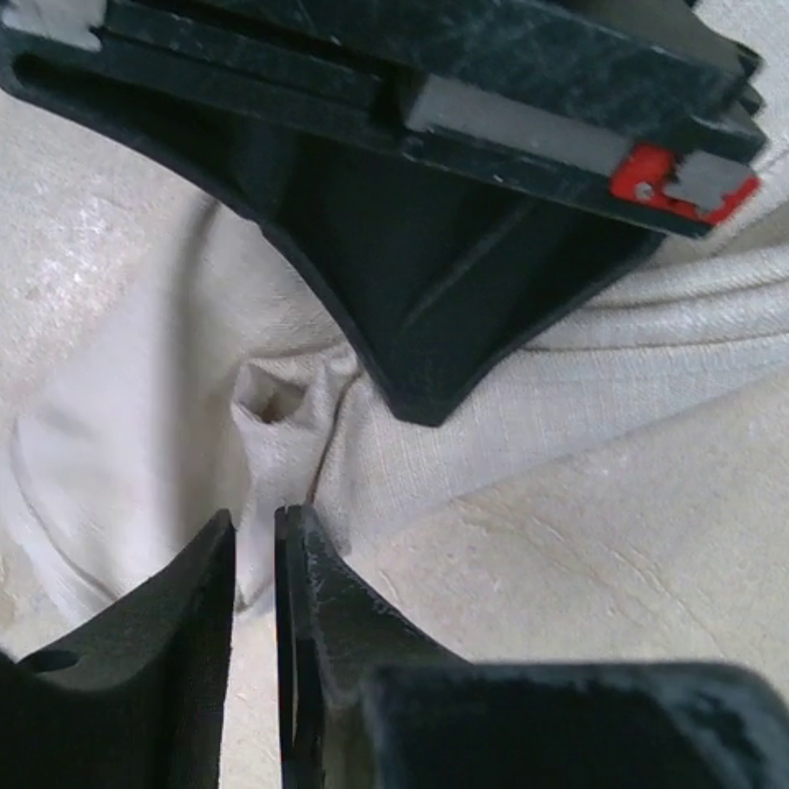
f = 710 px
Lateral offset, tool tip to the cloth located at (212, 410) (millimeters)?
Left 16 millimetres
